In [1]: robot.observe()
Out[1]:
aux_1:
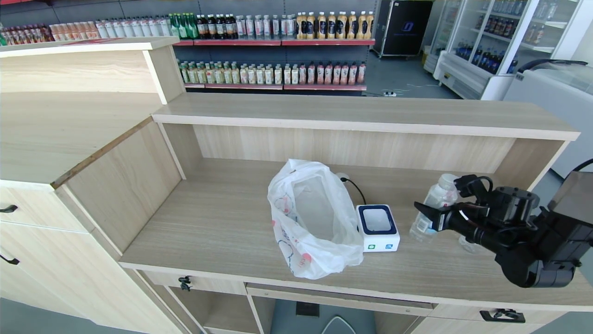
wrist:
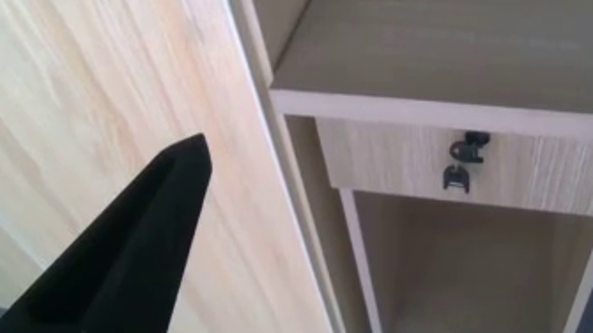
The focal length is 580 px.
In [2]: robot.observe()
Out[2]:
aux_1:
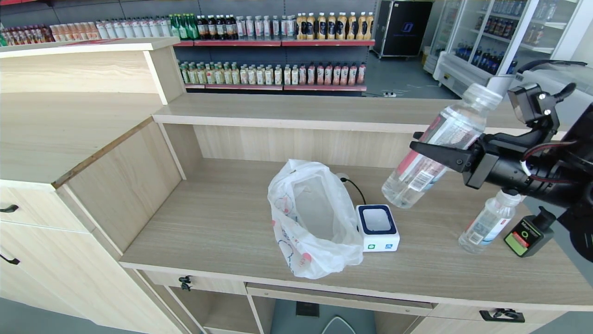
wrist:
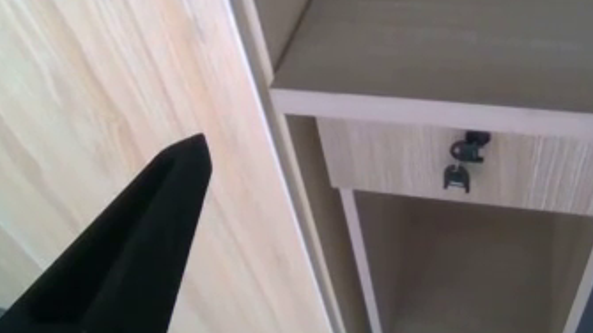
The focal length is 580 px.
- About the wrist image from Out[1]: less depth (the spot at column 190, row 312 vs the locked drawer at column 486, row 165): the locked drawer at column 486, row 165
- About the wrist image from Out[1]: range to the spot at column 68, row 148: 635 mm
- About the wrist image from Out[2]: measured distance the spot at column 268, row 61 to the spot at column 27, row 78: 233 mm
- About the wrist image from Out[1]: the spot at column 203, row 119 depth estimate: 544 mm
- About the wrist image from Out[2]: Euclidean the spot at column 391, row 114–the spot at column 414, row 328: 556 mm
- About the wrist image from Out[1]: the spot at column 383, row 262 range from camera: 799 mm
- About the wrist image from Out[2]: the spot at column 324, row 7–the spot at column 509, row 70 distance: 188 mm
